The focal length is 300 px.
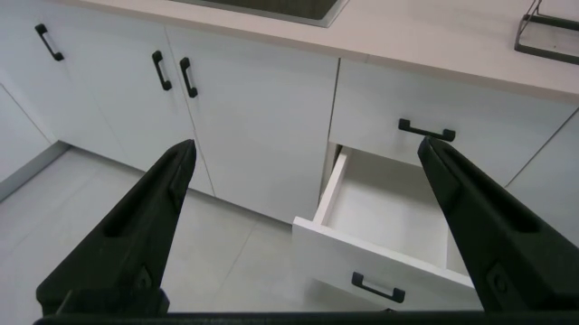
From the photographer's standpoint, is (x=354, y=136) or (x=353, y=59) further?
(x=354, y=136)

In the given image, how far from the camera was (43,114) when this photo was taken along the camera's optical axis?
1122 millimetres

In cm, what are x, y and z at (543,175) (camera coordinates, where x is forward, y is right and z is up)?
(55.2, 47.6, -1.3)

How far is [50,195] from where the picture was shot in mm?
1175

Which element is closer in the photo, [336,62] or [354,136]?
[336,62]

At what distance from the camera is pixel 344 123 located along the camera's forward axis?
2.065ft

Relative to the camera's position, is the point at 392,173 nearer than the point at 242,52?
No

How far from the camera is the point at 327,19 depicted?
58.1cm

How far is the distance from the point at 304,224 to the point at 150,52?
1.776ft

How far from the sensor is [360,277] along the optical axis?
1.924 ft

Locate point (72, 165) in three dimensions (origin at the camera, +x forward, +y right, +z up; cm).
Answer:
(126.2, -93.4, 1.2)

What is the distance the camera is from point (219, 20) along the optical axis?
1.889ft

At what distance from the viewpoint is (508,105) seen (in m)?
0.486

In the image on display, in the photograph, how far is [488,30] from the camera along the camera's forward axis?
1.879 ft

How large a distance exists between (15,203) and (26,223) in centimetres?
12.2

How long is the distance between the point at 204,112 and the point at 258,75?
0.219m

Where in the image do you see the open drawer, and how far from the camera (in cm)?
[389,217], 75.5 cm

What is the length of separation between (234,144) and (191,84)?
19.4 centimetres
